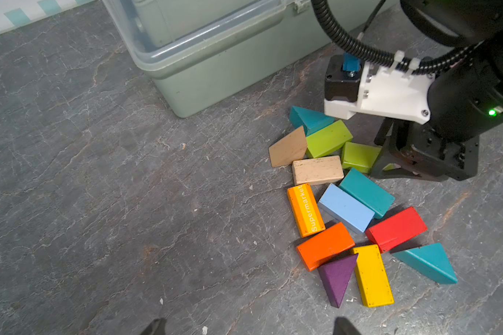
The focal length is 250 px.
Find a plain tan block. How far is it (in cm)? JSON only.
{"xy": [317, 171], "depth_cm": 30.9}
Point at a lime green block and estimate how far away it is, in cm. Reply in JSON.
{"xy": [327, 140], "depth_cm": 32.1}
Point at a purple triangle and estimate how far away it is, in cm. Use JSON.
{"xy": [335, 271], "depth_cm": 25.8}
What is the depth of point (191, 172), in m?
0.333
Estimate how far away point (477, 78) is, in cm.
17.1
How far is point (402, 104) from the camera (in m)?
0.211
